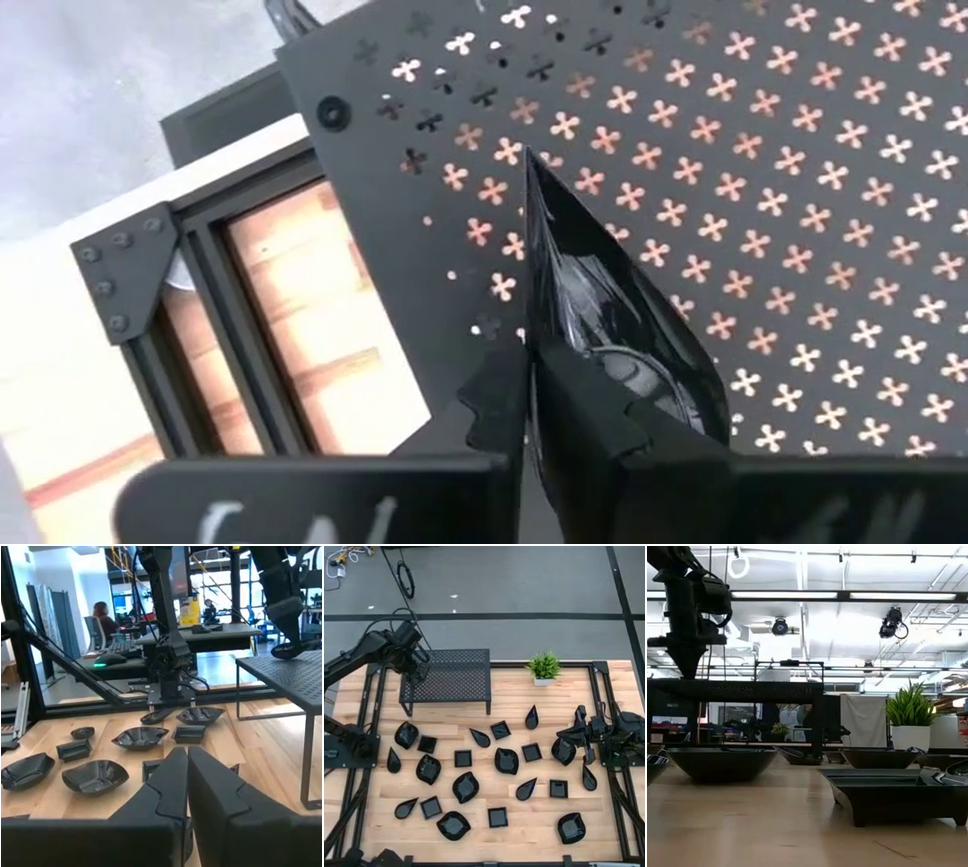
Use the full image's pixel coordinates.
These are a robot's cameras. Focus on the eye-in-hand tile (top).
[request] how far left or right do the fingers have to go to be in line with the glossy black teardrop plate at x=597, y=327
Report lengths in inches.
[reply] Right by 0.6 in.
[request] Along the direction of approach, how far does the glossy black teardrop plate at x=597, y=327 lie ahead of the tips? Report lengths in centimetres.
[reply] Approx. 1.1 cm.
